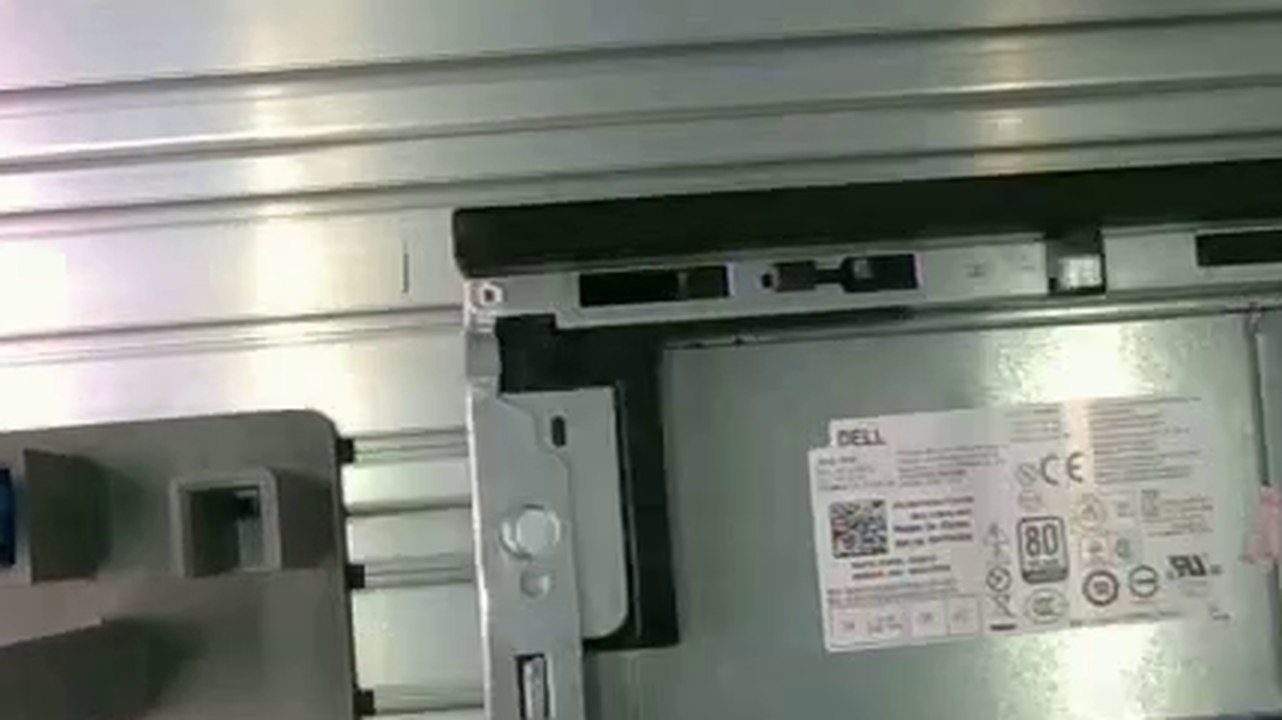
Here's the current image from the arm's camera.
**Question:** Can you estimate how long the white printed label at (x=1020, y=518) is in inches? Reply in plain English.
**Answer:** Maybe 3.0in.

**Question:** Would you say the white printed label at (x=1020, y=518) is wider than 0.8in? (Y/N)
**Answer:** Y.

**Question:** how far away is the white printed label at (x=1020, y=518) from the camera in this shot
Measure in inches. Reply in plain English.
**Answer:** The white printed label at (x=1020, y=518) sits about 8.6in away.

